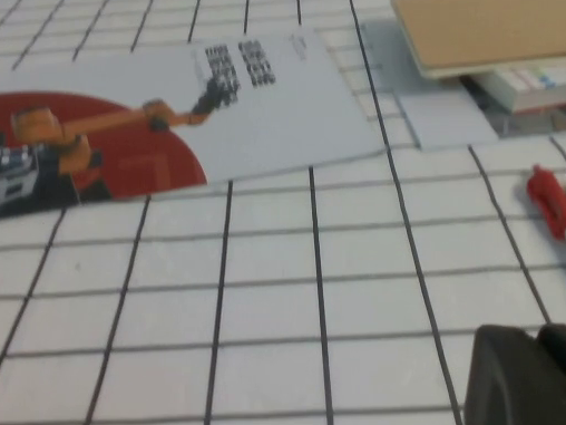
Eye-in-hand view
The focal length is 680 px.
### What distance separates pixel (x=148, y=208) from the camera (inches)?
15.9

### Relative to the camera, is pixel (x=247, y=211) farther off than pixel (x=446, y=411)? (yes/no)
yes

### Pixel (x=10, y=285) vs pixel (x=420, y=407): is the first one nearer the camera? (yes/no)
no

### So which is further, pixel (x=256, y=200) or pixel (x=558, y=364)?
pixel (x=256, y=200)

### Pixel (x=446, y=411) to pixel (x=10, y=285), how far (inches)?
9.0

### Pixel (x=420, y=407) to pixel (x=148, y=208), how far (inches)?
8.0

